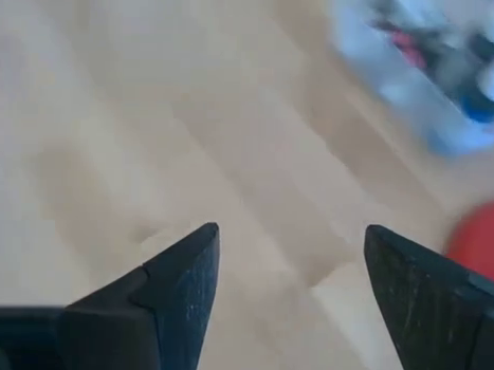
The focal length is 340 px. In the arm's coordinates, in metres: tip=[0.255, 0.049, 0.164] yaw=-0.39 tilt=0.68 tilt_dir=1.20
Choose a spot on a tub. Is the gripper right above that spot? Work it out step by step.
Tub: pixel (470, 63)
Going straight down, the gripper lands at: (273, 281)
Gap right in the picture ≈ 0.145 m
Gap up in the picture ≈ 0.150 m
Picture right, in the arm's axes = (cos(yaw), sin(yaw)) = (cos(-0.39), sin(-0.39)) = (0.925, -0.380)
Picture up, in the arm's axes = (-sin(yaw), cos(yaw)) = (0.380, 0.925)
Move = gap right · picture right + gap up · picture up = 0.145 · (0.925, -0.380) + 0.150 · (0.380, 0.925) = (0.191, 0.084) m
Target = tip + move = (0.255, 0.049) + (0.191, 0.084) = (0.446, 0.133) m
Distance to move = √(0.191² + 0.084²) = 0.209 m
Lined up (within 0.02 m)? 0.209 ≥ 0.02, so no
